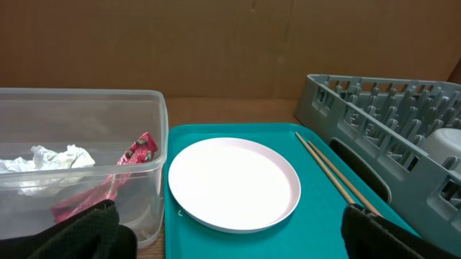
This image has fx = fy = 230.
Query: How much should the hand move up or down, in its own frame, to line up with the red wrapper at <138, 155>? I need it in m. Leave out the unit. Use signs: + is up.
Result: -0.083
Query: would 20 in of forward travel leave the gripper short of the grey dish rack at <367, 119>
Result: Nope
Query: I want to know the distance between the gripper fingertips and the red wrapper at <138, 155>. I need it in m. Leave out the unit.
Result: 0.227
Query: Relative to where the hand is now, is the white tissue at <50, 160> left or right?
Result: left
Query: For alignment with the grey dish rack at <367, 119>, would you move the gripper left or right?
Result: right
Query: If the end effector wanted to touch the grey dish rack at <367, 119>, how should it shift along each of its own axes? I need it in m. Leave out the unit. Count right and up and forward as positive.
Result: 0.224, -0.080, 0.280
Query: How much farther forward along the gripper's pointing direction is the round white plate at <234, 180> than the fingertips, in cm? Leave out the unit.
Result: 20.8
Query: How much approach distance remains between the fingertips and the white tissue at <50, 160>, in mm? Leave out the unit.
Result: 171
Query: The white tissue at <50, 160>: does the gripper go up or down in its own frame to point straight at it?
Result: down
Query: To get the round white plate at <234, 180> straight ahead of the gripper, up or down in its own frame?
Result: down
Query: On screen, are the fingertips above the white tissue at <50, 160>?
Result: Nope
